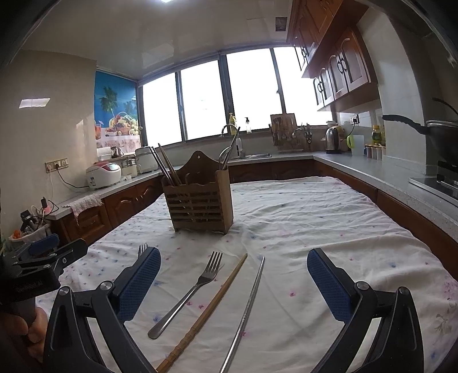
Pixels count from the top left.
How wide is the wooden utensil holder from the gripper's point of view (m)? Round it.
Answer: 0.15
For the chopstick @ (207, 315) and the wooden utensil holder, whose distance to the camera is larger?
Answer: wooden utensil holder
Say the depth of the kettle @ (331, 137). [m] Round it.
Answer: 1.26
